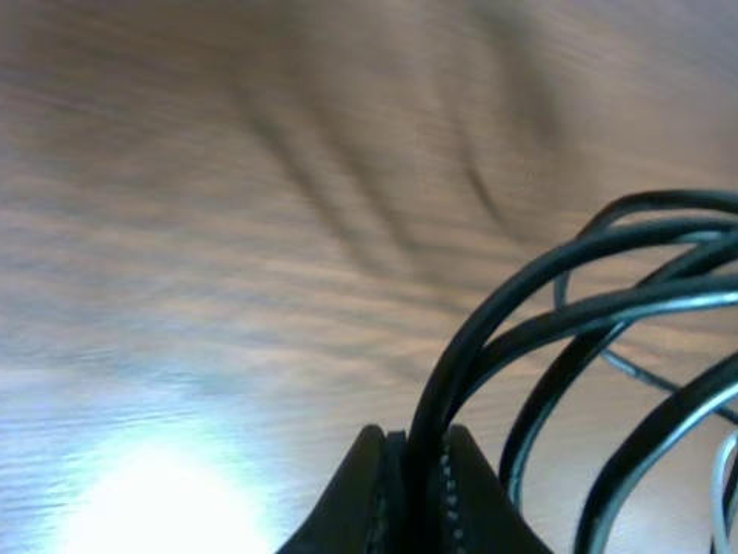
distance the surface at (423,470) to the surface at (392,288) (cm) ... 14.3
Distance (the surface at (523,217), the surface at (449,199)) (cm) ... 4.6
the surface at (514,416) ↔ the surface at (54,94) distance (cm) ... 23.9
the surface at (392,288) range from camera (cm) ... 22.3
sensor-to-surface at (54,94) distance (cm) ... 16.6
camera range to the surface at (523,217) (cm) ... 25.0
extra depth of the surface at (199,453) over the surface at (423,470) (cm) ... 11.3
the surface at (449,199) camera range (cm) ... 23.1
